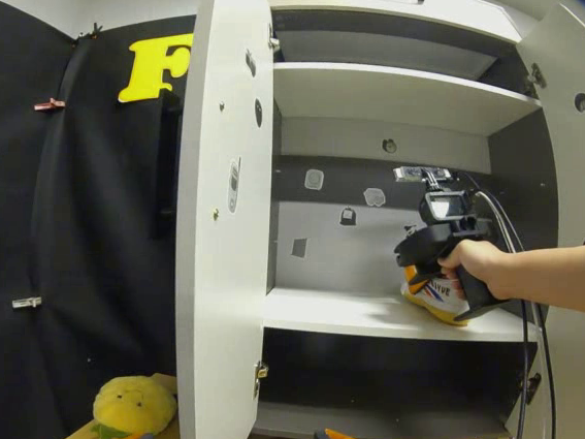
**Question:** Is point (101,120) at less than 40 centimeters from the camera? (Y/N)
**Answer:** N

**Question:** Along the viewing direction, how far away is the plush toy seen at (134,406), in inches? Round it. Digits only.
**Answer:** 18

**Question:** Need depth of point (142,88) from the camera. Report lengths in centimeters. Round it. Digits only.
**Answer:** 89

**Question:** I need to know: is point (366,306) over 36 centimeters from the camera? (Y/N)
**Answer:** Y

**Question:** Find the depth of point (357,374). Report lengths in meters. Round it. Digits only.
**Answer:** 0.62

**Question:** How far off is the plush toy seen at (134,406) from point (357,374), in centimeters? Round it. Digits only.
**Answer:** 47

